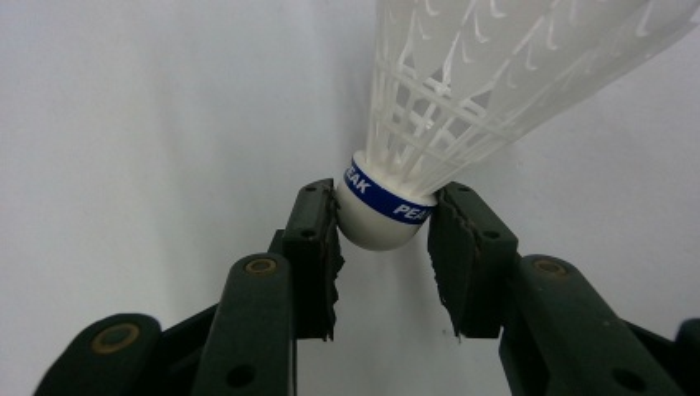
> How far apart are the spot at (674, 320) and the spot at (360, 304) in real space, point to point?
11.3cm.
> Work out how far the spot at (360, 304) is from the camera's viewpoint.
14.5cm.
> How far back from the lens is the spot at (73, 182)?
16.4cm.
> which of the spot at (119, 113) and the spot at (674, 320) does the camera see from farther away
The spot at (119, 113).
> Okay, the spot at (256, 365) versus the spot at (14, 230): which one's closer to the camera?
The spot at (256, 365).
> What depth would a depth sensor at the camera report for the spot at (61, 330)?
17.0cm.
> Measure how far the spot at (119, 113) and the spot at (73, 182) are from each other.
4.0cm.
